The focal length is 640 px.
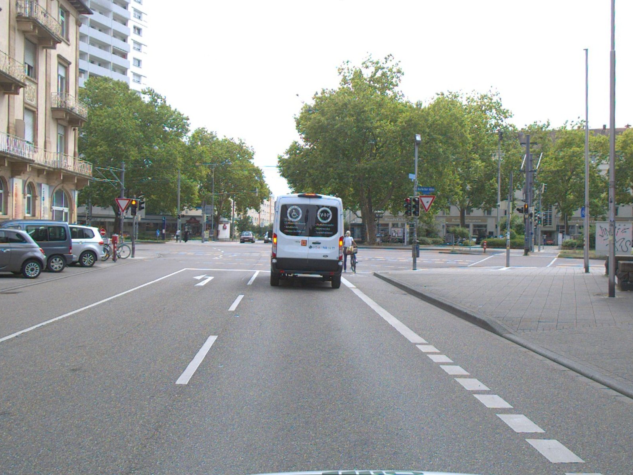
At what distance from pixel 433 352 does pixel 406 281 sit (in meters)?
11.8

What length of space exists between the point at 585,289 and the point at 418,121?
54675 mm

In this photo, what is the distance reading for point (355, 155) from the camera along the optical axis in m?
75.4

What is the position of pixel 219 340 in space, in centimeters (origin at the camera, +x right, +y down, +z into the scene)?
(-133, 135, 886)

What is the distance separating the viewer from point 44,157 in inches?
1493

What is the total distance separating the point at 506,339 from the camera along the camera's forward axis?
9.62 meters

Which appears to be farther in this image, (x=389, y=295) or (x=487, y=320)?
(x=389, y=295)

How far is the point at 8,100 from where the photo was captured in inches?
1300

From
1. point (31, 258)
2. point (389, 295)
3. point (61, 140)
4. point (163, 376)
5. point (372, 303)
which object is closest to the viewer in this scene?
point (163, 376)

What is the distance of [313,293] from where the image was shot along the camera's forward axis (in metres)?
16.5

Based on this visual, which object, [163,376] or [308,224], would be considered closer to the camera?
[163,376]

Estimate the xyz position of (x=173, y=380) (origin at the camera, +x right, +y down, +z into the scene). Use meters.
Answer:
(-1.44, 1.38, 6.50)

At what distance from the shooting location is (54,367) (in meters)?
7.24

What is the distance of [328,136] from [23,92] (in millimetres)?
38615

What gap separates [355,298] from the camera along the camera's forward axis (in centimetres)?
1547

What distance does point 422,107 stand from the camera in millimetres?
68908

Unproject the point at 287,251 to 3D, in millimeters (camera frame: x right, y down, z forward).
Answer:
(-781, 376, 17362)

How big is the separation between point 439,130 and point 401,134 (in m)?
4.79

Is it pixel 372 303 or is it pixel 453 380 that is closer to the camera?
pixel 453 380

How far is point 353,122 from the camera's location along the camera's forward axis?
70.2 m

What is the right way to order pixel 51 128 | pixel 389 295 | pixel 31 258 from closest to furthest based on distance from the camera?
pixel 389 295, pixel 31 258, pixel 51 128

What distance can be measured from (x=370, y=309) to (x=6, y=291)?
10299 millimetres

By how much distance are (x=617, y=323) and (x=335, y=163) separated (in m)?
61.0
